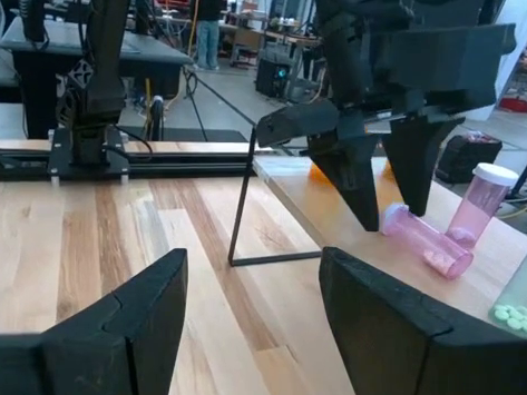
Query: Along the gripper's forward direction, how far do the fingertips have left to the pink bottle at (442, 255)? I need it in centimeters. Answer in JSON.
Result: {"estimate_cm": 12.5}
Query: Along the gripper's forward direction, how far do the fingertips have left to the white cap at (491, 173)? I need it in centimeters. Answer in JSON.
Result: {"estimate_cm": 15.5}
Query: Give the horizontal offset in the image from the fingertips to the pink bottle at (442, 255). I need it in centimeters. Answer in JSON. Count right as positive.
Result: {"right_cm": 14.3}
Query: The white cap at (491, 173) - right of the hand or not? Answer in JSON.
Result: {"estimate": true}
